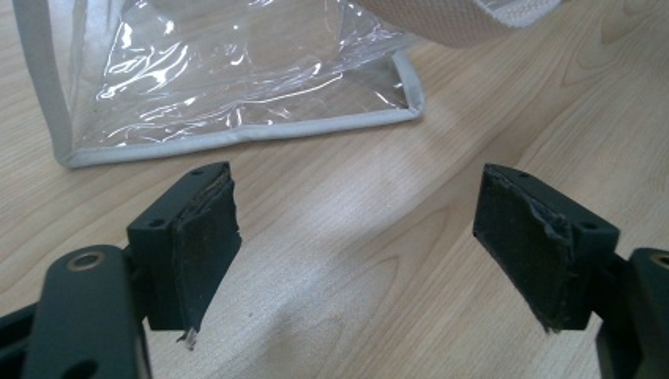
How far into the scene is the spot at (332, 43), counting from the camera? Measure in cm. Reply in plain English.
Seen from the camera, the spot at (332, 43) lies at a depth of 24.5 centimetres.

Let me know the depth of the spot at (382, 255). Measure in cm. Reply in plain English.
The distance between the lens and the spot at (382, 255) is 16.4 centimetres.

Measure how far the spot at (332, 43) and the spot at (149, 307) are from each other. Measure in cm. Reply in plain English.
The straight-line distance between the spot at (332, 43) and the spot at (149, 307) is 21.8 centimetres.

